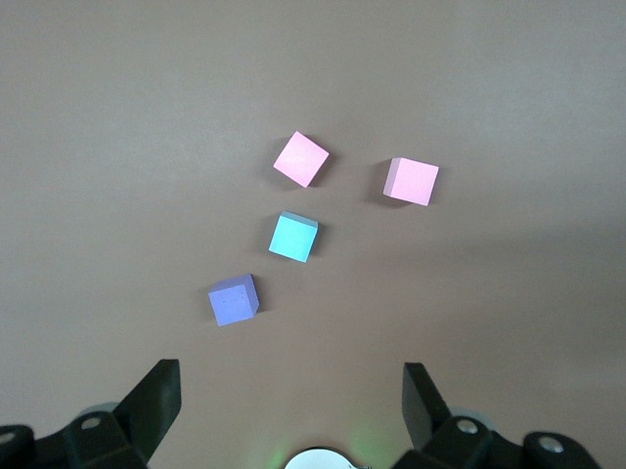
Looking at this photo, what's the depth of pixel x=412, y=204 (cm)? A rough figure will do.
64 cm, roughly.
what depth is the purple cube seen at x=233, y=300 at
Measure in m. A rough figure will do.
0.61 m.
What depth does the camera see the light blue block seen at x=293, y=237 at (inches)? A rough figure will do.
Maybe 23 in.
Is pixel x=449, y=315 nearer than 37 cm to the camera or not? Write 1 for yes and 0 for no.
0
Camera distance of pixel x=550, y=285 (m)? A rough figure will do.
Maybe 0.66 m.
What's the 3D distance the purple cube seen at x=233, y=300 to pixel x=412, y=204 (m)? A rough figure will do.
Roughly 0.34 m in a straight line.
